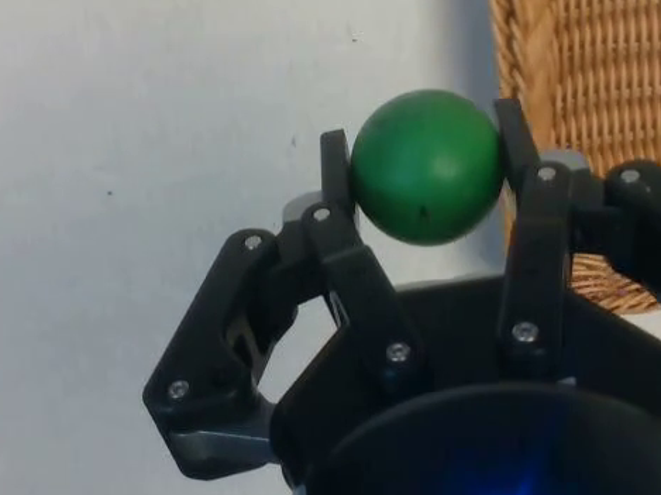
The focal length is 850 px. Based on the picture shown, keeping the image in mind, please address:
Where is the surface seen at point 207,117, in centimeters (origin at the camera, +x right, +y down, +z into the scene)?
(-6.9, -7.2, 48.1)

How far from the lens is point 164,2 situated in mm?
447

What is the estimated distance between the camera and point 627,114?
1.527ft

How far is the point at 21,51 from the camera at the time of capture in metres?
0.462

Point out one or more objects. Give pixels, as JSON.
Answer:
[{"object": "ball", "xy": [426, 167]}]

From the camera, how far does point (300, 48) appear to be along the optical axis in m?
0.459

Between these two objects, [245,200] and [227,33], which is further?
[245,200]

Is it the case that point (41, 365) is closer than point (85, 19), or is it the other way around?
point (85, 19)

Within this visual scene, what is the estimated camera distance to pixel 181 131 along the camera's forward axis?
0.486 metres

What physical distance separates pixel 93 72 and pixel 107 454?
0.297 meters

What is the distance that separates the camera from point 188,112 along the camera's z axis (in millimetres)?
479

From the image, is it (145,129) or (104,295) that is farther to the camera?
(104,295)

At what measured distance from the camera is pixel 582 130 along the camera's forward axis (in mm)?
468

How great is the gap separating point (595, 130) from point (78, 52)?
28.1cm

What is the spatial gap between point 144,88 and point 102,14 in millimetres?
43

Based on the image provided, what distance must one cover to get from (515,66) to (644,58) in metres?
0.088

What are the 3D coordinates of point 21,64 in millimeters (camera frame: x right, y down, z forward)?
(-166, -99, 466)

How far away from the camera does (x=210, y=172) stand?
0.500 meters
